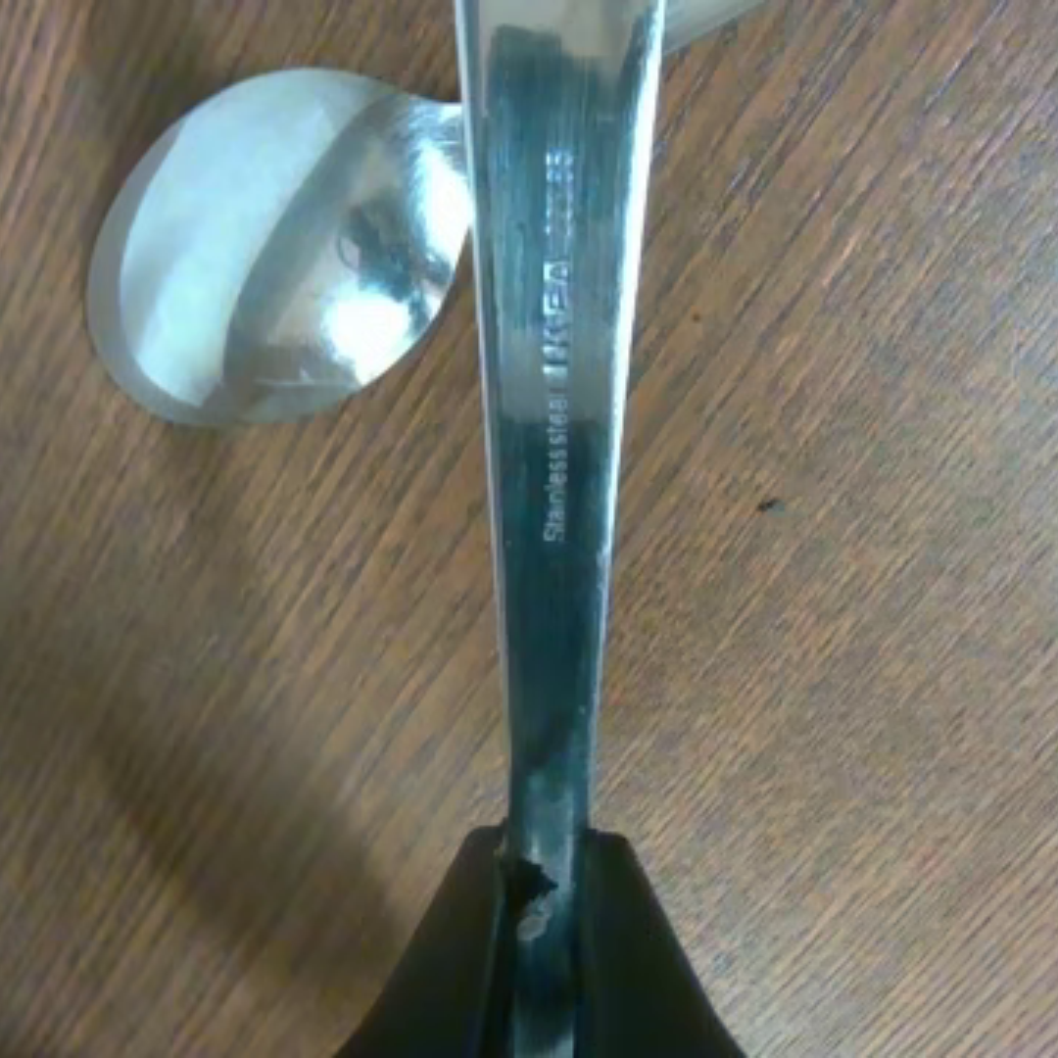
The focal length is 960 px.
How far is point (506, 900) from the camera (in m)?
0.076
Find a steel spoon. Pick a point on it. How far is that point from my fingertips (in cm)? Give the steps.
Where the fingertips would meet: at (539, 875), depth ~ 9.5 cm
Steel spoon: at (286, 230), depth ~ 13.2 cm
Forward = object depth - fingertip depth = 13.2 - 9.5 = 3.7 cm
Right of the fingertips ~ -3.5 cm
Down from the fingertips ~ -7.6 cm
Distance = sqrt(forward**2 + right**2 + down**2) = sqrt(3.7**2 + (-3.5)**2 + (-7.6)**2) = 9.1 cm
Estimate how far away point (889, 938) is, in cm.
16.1
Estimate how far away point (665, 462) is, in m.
0.142
